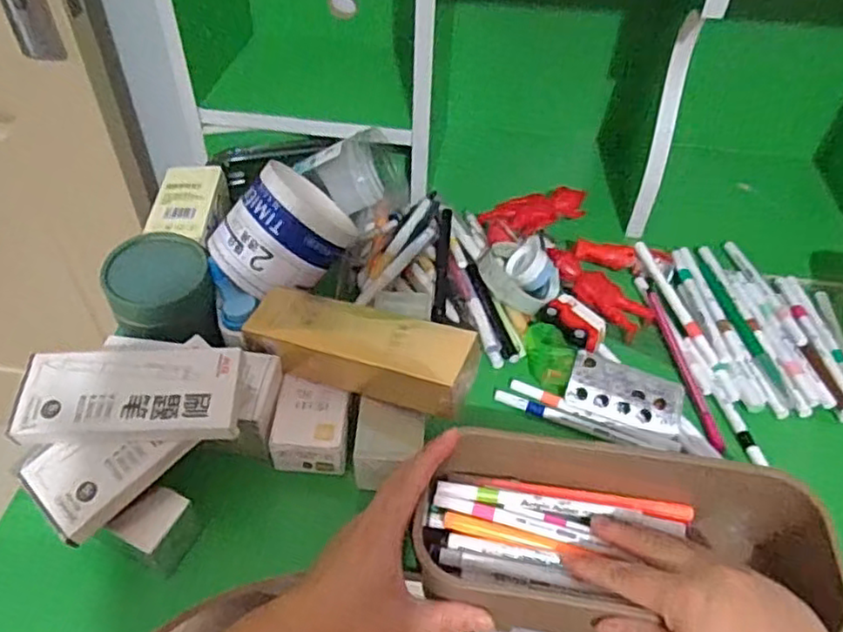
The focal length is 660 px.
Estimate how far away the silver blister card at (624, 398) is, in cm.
53.7
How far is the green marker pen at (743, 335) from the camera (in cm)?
58.7
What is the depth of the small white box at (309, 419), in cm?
51.0
